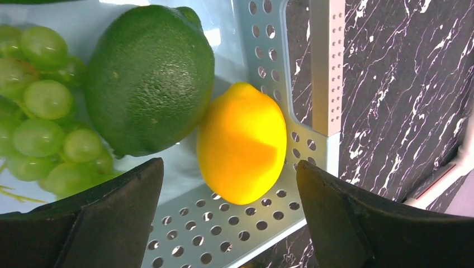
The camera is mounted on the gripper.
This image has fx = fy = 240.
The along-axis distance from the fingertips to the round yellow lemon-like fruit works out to eighteen millimetres.
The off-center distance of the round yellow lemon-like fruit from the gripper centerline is nine millimetres right.
